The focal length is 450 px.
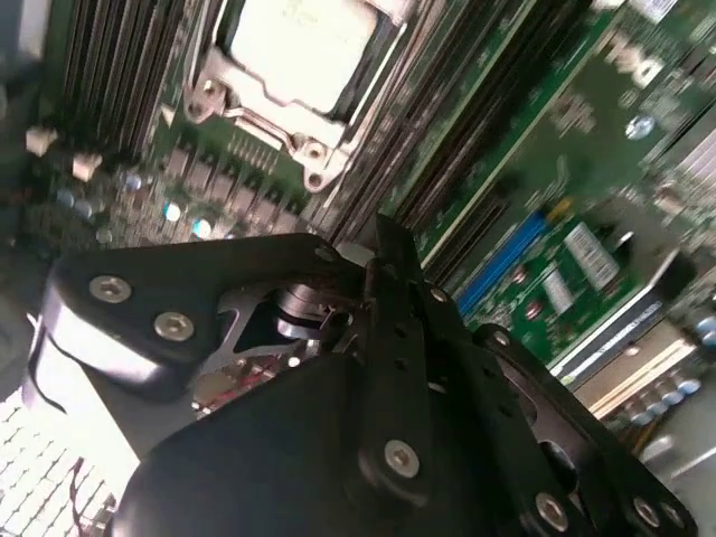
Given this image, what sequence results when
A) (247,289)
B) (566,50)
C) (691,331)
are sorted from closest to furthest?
1. (247,289)
2. (566,50)
3. (691,331)

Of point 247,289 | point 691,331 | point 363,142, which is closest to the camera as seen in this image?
point 247,289

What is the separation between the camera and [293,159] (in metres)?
0.184

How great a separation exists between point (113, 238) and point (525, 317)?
192 millimetres

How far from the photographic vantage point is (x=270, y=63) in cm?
16.0

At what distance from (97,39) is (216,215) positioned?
0.081m

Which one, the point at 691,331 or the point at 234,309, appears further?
the point at 691,331

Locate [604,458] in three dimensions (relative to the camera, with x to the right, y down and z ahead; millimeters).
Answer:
(52, 40, 91)

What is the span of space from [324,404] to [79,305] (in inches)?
1.68

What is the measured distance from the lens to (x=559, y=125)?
16.4cm

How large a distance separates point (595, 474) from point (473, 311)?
0.104 meters

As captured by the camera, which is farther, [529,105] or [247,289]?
[529,105]

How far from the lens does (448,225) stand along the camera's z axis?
0.618ft

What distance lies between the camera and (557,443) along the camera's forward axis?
0.333 feet

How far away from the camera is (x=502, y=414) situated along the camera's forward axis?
8.4 cm

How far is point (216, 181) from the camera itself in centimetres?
18.8

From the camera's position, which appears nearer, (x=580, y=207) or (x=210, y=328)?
(x=210, y=328)

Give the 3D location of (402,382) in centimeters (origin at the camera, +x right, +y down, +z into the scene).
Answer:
(0.8, 2.1, 8.1)

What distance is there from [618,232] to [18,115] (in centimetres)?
23.4

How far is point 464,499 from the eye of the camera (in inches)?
2.73

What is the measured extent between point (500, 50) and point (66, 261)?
146mm

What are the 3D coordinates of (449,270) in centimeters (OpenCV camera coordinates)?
(4.2, 0.2, 20.0)

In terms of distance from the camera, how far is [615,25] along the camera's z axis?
0.480ft
